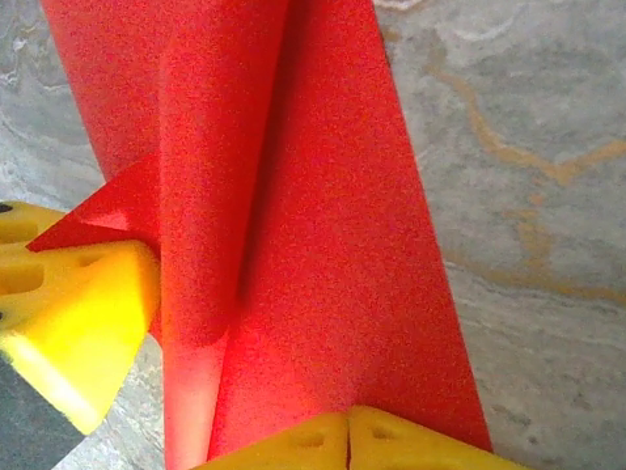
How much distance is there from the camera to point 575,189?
5.7 cm

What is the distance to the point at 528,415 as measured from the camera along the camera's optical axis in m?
0.068

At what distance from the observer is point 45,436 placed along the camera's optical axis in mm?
108

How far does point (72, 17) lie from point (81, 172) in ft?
0.141

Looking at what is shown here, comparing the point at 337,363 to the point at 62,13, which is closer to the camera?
the point at 337,363

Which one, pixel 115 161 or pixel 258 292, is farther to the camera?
pixel 115 161

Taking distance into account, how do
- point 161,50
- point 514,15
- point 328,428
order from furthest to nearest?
1. point 161,50
2. point 328,428
3. point 514,15

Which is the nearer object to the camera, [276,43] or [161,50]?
[276,43]

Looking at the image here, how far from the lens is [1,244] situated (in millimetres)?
125

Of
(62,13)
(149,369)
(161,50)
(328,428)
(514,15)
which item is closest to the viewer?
(514,15)

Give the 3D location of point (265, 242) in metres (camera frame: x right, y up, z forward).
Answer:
(-0.009, -0.001, 0.095)

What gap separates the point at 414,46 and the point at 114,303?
0.270 feet

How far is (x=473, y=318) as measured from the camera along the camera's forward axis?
7.1cm

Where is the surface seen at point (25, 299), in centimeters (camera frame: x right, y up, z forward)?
(-5.5, -1.2, 10.1)

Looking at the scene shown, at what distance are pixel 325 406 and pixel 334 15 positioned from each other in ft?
0.224

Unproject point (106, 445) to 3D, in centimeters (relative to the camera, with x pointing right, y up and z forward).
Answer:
(-8.0, -8.2, 20.1)

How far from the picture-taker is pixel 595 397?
61 mm

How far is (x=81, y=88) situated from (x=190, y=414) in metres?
0.087

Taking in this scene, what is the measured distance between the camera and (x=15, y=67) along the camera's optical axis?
167 mm

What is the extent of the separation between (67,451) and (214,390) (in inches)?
1.28

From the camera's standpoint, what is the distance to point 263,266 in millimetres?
98

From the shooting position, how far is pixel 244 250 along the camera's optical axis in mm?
100
